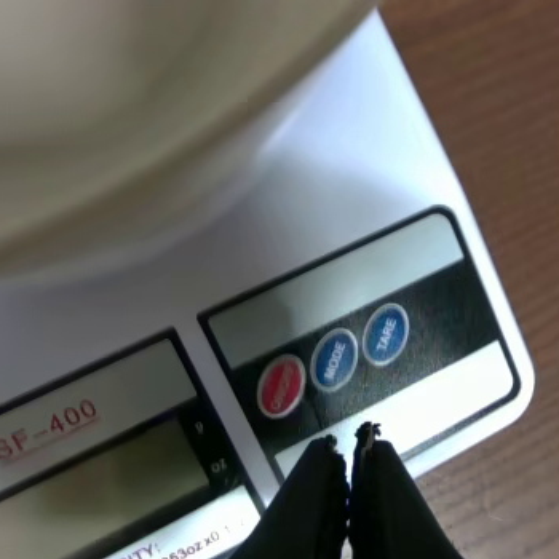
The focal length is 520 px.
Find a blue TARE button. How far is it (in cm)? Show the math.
Pixel: (387, 329)
Edge pixels: (385, 305), (385, 364)
Apparent size = 364 - 305 = 59 px
Real size: about 1.5 cm
Distance from the camera = focal length * real size / apparent size = 520 * 1.5 / 59 = 13.2 cm
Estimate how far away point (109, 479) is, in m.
0.12
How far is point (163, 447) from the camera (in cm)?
11.8
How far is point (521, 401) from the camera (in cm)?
13.8
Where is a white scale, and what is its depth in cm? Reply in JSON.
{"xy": [82, 417], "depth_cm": 11.4}
